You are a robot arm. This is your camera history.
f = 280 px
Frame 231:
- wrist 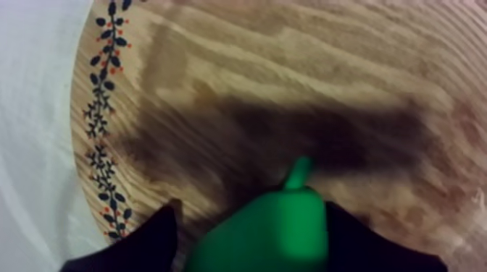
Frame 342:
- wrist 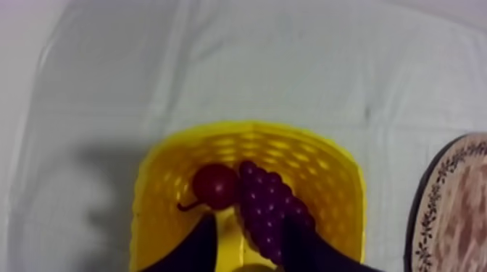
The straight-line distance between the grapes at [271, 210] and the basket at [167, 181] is 10.9 centimeters.
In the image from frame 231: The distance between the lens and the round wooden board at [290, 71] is 13.3 centimeters.
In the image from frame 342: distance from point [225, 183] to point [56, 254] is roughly 28.0 centimeters
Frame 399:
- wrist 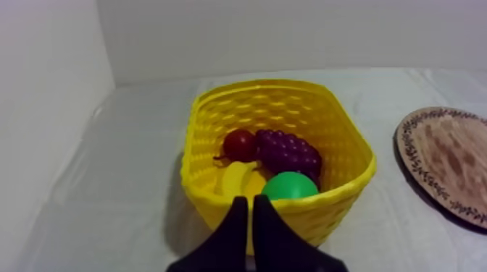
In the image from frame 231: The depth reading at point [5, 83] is 18.6 centimeters.
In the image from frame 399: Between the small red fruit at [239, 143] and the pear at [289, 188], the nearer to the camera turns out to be the pear.
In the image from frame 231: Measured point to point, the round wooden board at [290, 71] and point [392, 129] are 6.0 centimeters apart.
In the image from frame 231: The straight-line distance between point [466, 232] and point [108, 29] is 25.7 centimeters.
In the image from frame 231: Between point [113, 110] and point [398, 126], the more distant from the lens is point [113, 110].
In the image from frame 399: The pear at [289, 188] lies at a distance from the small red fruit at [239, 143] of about 12.1 centimeters.
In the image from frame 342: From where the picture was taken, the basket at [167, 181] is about 26.8 centimeters away.
